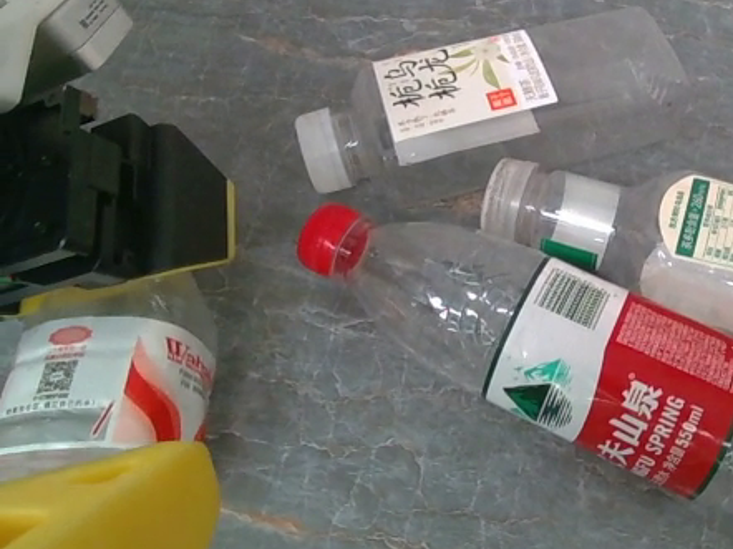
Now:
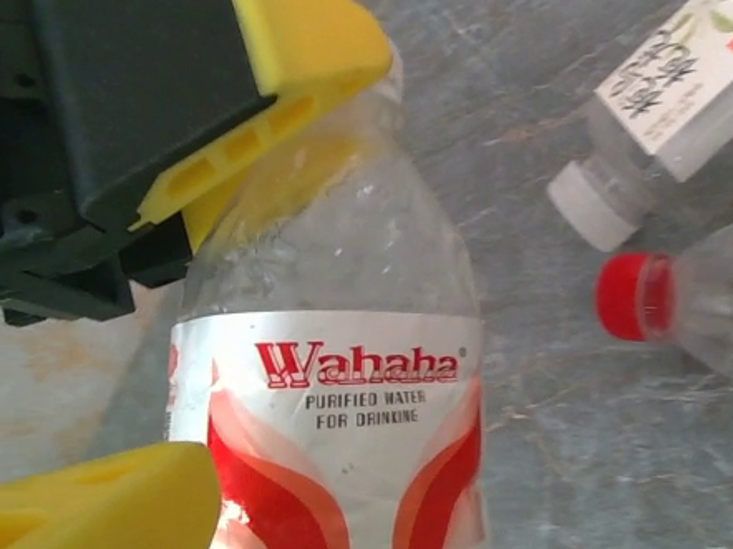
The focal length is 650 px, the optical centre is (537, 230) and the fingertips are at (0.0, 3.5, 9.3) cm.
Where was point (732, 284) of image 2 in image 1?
[408, 263]
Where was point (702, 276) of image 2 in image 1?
[389, 248]
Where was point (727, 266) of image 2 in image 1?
[410, 249]
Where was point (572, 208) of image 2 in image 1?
[311, 147]
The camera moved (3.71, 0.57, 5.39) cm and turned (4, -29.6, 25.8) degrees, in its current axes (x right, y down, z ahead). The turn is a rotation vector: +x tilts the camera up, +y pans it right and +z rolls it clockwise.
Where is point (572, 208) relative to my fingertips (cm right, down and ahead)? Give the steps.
In image 1: (311, 147)
Lens distortion: small
Corrected for the turn = (311, 147) rotated by (-4, 29.6, -25.8) degrees = (643, 223)
Disparity in x = 643 - 572 = 71 px
Pixels from centre = 643 - 537 = 106 px
Depth = (focal length * move right - pixels from centre * move ahead) / disparity = (650 * 3.71 - 106 * 5.39) / 71 = (2411.5 - 571.34) / 71 = 1840.16 / 71 = 25.9 cm
Right of the camera = (x - centre x) * depth / focal length = (572 - 537) * 25.9 / 650 = 1.4 cm
Down from the camera = (y - centre y) * depth / focal length = (208 - 230) * 25.9 / 650 = -0.9 cm
Offset = (right, down, depth) - fingertips = (1.4, -0.9, 25.9) - (0.0, 3.5, 9.3) = (1.4, -4.4, 16.6) cm
Would the fingertips close on that exact spot? no
